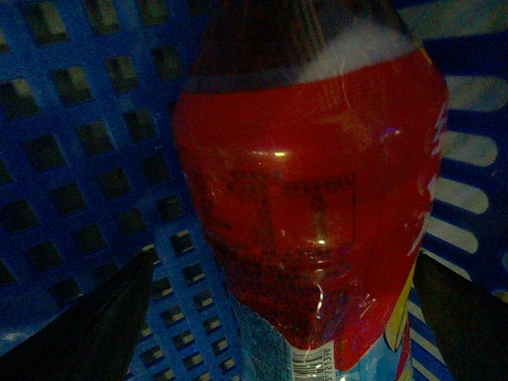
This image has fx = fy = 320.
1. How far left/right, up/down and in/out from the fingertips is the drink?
3 millimeters to the right / 39 millimeters up / 24 millimeters back
